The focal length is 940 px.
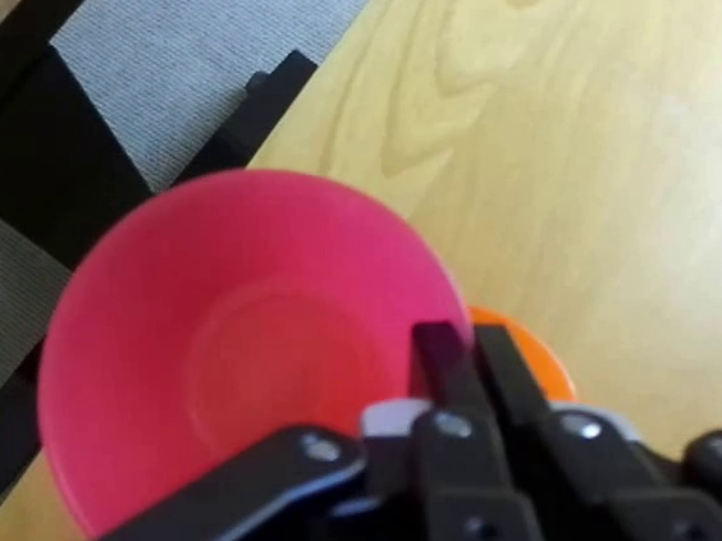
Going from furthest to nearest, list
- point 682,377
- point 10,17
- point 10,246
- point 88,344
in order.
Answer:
point 10,246 > point 10,17 > point 682,377 > point 88,344

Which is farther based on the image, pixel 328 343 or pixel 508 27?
pixel 508 27

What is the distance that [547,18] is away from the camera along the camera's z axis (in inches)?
15.35

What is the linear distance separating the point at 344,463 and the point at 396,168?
0.876ft

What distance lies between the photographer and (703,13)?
15.38 inches

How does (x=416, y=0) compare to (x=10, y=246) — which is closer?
(x=416, y=0)

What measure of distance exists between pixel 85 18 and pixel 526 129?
0.983 metres

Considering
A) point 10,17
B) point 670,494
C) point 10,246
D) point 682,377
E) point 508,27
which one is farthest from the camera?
point 10,246

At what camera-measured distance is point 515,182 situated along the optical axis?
1.234 ft

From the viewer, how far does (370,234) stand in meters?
0.177

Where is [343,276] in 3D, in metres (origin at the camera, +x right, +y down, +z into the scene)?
(-0.004, 0.001, 0.183)

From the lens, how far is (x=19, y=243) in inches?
45.93

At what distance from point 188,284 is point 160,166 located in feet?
3.387

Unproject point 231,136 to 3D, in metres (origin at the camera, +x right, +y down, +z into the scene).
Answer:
(-0.152, -0.155, 1.082)

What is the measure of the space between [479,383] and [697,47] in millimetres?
287

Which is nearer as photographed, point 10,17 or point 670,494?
point 670,494

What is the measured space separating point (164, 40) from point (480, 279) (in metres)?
0.947

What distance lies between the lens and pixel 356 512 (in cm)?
11.9

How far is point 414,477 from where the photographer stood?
0.372 feet

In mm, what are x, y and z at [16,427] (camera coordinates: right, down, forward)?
(-381, 174, 1007)

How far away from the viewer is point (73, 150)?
2.051 ft

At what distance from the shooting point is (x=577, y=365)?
36.2 cm

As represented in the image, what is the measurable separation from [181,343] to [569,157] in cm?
23.4
